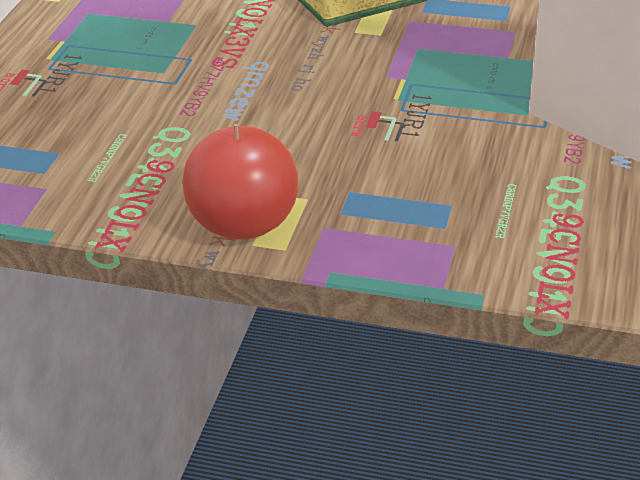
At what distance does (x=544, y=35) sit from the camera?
35.39 inches

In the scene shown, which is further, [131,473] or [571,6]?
[131,473]

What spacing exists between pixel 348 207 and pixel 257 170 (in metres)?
0.09

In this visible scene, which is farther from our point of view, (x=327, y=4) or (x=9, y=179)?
(x=327, y=4)

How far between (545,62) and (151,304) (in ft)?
2.55

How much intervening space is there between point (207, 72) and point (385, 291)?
304mm

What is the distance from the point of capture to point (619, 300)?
77.7cm

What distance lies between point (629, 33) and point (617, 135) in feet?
0.27

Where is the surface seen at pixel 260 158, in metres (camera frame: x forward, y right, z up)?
(0.795, -0.038, 0.052)

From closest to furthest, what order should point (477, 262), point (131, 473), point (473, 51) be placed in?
point (477, 262), point (473, 51), point (131, 473)

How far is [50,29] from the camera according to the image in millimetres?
1069

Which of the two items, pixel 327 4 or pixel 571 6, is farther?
pixel 327 4

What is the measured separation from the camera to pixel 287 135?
0.93 meters

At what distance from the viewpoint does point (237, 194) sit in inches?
31.06

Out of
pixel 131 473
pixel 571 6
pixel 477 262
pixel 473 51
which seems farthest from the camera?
pixel 131 473

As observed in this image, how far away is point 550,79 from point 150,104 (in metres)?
0.31

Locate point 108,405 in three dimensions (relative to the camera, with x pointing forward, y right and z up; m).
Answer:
(1.462, -0.248, -0.194)

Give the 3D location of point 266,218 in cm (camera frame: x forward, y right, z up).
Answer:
(80.2, -3.4, 1.4)

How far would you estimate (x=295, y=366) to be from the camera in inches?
76.80

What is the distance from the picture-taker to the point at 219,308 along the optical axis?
1.85 m

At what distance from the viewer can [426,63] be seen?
100.8cm

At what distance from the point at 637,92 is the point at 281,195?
0.866ft

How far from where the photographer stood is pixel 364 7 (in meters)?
1.06
